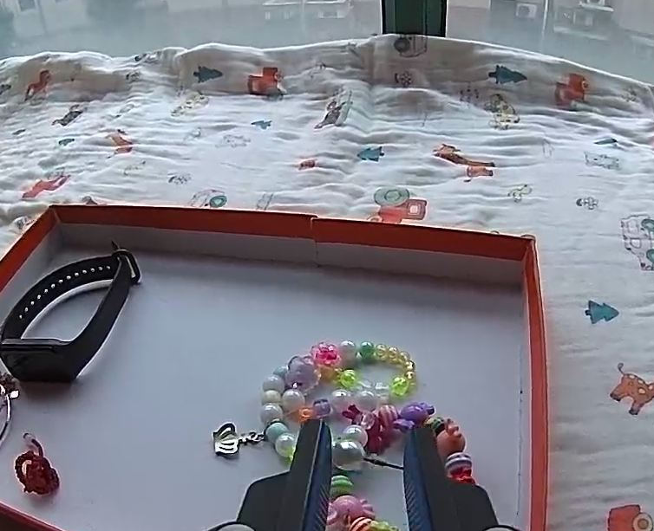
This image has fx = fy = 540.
So how far away from us is the spot at pixel x=47, y=345 in this picture, in inches? Digits only.
Answer: 9.1
What is the Euclidean distance between the spot at pixel x=386, y=479 and the spot at pixel x=222, y=299, in inches? Digits only.
Answer: 5.3
How far do you reckon the spot at pixel x=513, y=61 is from the spot at pixel x=47, y=345, in inches? Digits only.
Answer: 16.1
Can you estimate how far the spot at pixel x=376, y=396 is from the spot at pixel x=131, y=120, in inches? Digits only.
Answer: 14.3
From this vantage point, how far off is the spot at pixel x=338, y=157, in inches? Digits only.
Answer: 14.8
Depth of the spot at pixel x=131, y=120 from the viewer, in inches? Digits only.
Answer: 17.9
Is the gap between the camera and the spot at pixel x=513, y=61 smaller than 10in?
Answer: No
Can you tell me whether the spot at pixel x=222, y=299 or the spot at pixel x=386, y=479 is closer to the camera?
Answer: spot at pixel x=386, y=479
